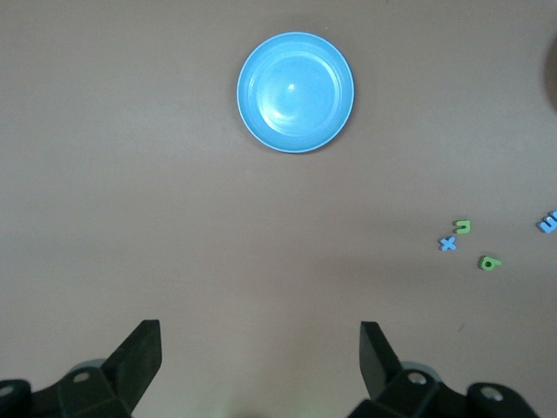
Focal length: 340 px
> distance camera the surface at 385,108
0.591 m.
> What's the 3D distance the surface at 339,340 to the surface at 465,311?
0.241 m.
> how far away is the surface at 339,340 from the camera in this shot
0.650 m.
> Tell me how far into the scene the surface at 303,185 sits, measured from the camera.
0.616 m.
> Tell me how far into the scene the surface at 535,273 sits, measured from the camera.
0.612 m.
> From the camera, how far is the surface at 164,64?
0.604 m.
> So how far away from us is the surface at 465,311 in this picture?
0.628 m.
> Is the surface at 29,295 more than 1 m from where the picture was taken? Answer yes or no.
No.
